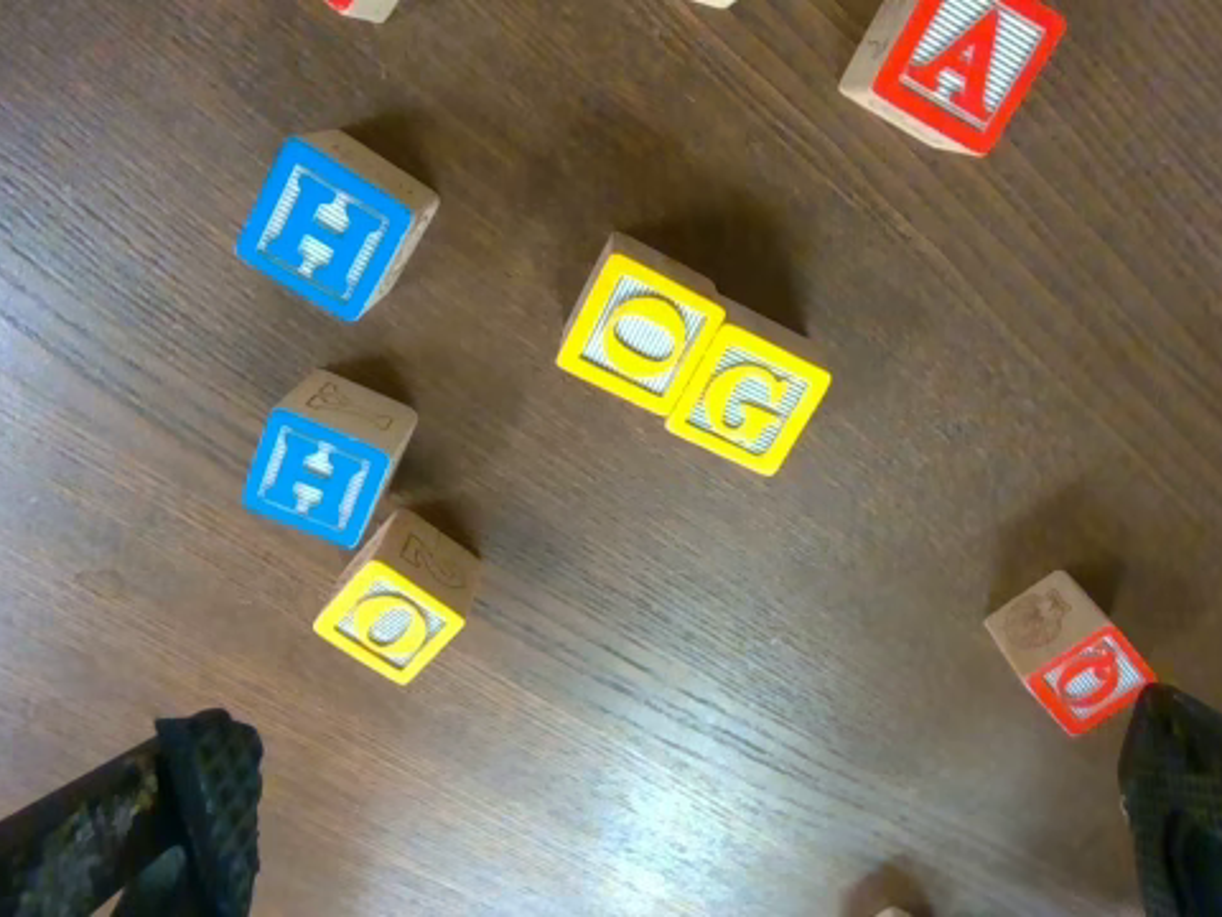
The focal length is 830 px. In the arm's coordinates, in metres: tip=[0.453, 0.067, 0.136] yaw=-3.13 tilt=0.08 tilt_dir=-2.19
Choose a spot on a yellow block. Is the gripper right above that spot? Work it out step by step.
Yellow block: pixel (752, 396)
Where the gripper would land: (641, 416)
Gap right in the picture ≈ 0.027 m
Gap up in the picture ≈ 0.006 m
Picture right, in the arm's axes = (cos(yaw), sin(yaw)) = (cos(-3.13), sin(-3.13)) = (-1.000, -0.012)
Picture up, in the arm's axes = (-sin(yaw), cos(yaw)) = (0.012, -1.000)
Move = gap right * picture right + gap up * picture up = 0.027 * (-1.000, -0.012) + 0.006 * (0.012, -1.000) = (-0.027, -0.006) m
Goal = tip + move = (0.453, 0.067) + (-0.027, -0.006) = (0.426, 0.061) m
Distance to move = sqrt((-0.027)^2 + (-0.006)^2) = 0.028 m
Lined up (within 0.02 m)? 0.028 >= 0.02, so no
